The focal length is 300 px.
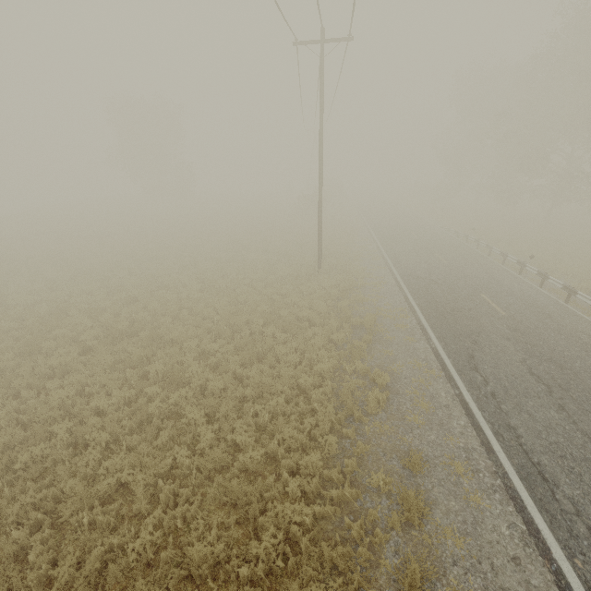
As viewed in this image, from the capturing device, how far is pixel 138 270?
62.0 feet

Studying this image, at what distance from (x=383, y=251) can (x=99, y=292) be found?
1880 cm

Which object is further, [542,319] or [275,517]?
[542,319]

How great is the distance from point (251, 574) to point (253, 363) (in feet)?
19.7

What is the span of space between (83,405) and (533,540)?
436 inches

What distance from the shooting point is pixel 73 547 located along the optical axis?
18.7 ft

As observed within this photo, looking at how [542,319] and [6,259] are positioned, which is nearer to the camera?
[542,319]

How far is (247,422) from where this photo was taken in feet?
26.7

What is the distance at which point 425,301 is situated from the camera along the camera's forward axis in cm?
1460

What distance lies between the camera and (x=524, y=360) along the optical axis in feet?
33.3

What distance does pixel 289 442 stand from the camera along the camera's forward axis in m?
7.36

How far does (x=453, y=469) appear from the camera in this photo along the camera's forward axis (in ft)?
22.5

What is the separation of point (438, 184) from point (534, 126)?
13.0m

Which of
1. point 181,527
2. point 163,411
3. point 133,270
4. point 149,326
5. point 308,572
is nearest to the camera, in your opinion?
point 308,572

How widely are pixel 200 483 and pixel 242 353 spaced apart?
4.43 metres

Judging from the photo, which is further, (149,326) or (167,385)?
(149,326)

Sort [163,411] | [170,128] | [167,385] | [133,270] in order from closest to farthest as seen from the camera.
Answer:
[163,411] → [167,385] → [133,270] → [170,128]

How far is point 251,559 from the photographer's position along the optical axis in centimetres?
538

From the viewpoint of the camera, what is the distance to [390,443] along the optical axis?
7512 millimetres

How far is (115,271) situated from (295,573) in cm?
1874
